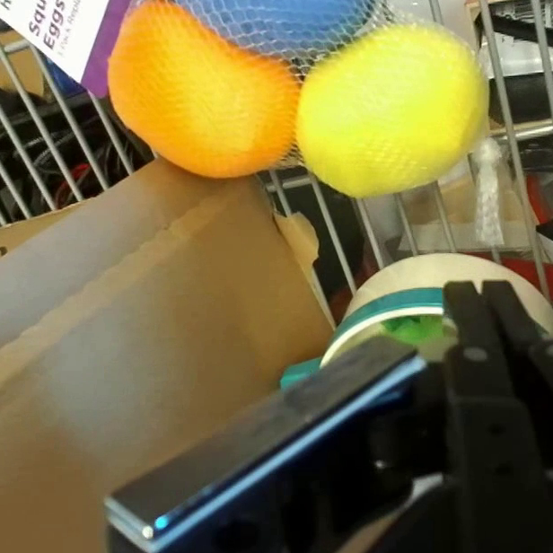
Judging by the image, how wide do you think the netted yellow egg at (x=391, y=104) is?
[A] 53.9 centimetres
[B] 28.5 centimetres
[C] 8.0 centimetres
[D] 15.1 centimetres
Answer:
[C] 8.0 centimetres
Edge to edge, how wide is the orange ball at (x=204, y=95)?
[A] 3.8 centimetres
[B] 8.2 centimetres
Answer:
[B] 8.2 centimetres
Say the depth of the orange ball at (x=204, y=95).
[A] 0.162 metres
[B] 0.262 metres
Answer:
[B] 0.262 metres
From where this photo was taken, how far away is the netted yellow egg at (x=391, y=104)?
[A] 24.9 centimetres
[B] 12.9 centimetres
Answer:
[A] 24.9 centimetres
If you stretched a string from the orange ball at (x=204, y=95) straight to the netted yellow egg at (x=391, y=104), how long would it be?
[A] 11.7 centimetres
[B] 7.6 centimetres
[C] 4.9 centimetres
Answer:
[B] 7.6 centimetres
